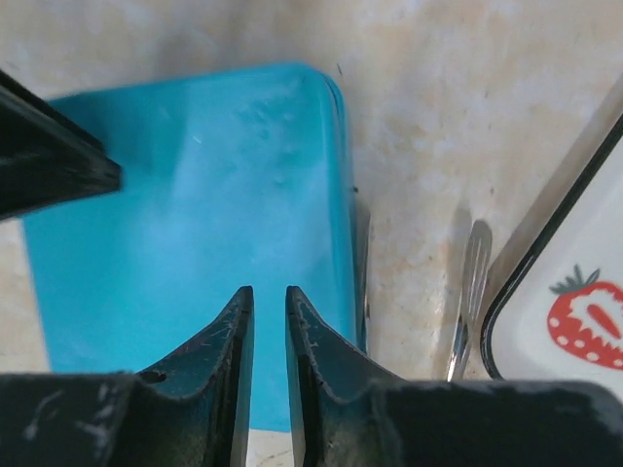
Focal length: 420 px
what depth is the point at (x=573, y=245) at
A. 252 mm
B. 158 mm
A. 252 mm
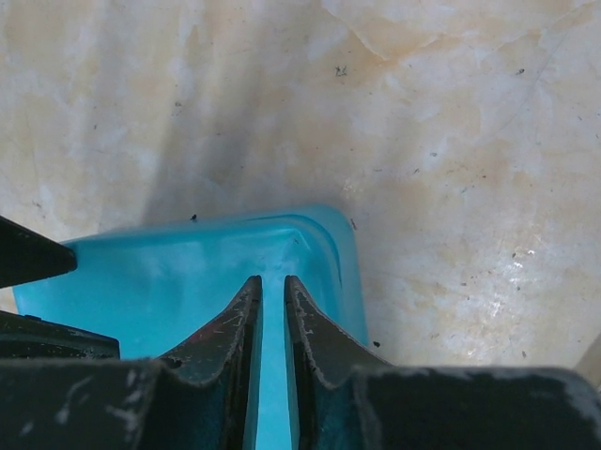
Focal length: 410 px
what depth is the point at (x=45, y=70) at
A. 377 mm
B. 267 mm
B. 267 mm
